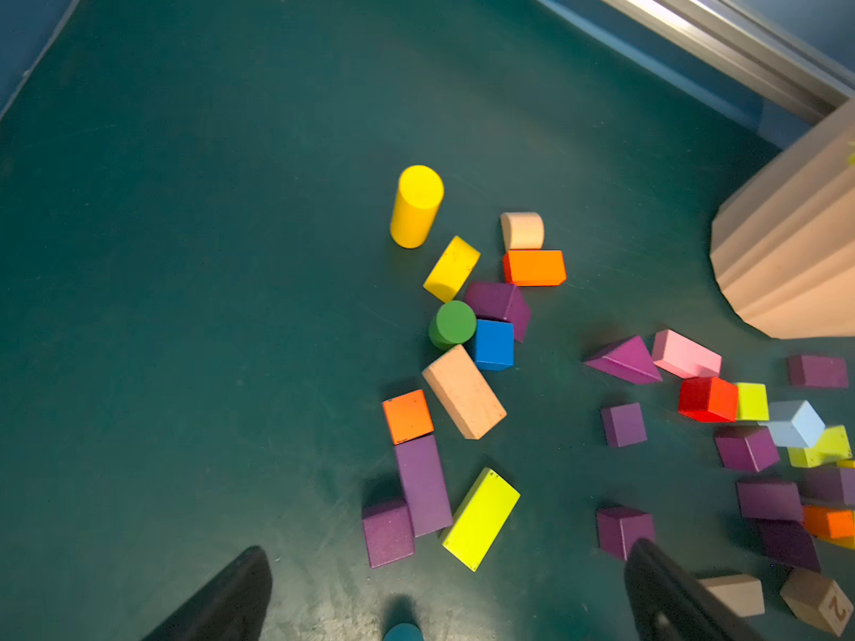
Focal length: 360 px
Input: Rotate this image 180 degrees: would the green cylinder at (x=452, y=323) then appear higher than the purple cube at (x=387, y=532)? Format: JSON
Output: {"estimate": "no"}
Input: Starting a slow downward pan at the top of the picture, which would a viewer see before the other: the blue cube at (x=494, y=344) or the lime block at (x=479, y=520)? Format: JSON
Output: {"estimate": "the blue cube"}
